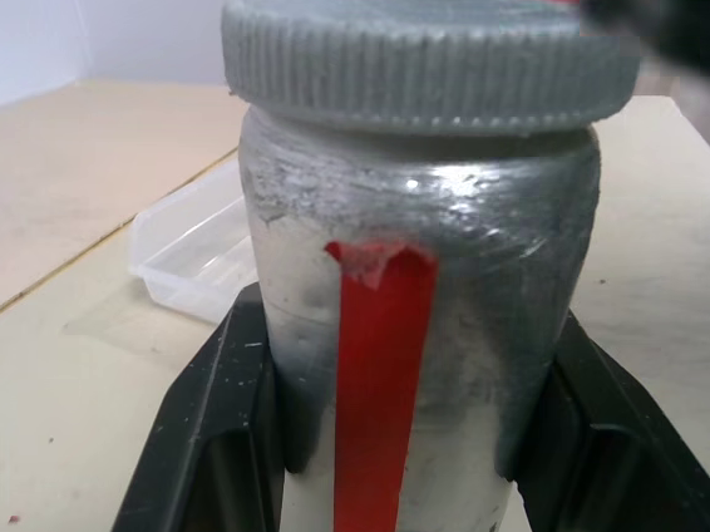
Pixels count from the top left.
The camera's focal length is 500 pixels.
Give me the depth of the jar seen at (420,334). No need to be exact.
The depth is 6 cm.

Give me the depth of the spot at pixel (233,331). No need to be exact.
The depth is 7 cm.

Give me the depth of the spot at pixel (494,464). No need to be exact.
The depth is 7 cm.

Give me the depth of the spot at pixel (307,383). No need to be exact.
The depth is 7 cm.

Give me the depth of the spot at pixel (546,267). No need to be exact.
The depth is 6 cm.

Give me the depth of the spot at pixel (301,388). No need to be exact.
The depth is 7 cm.

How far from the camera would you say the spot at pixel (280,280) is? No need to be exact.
6 cm from the camera.

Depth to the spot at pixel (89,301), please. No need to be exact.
Its depth is about 25 cm.

